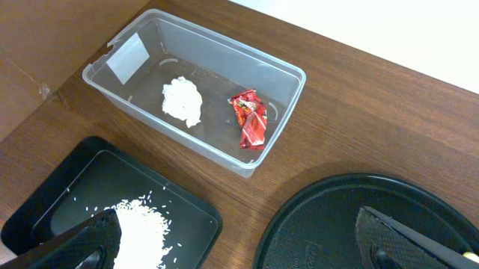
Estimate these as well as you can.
Measured from the fingertips, the shallow black tray near (x=99, y=178) is 15 inches away.
Measured from the fingertips, the red wrapper near (x=248, y=105) is 14 inches away.
